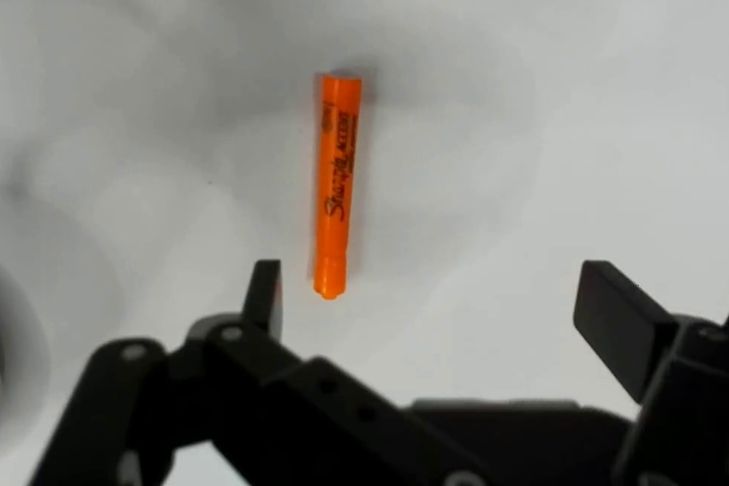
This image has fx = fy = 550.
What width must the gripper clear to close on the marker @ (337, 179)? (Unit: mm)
18mm

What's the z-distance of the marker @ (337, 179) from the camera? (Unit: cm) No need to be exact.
26cm

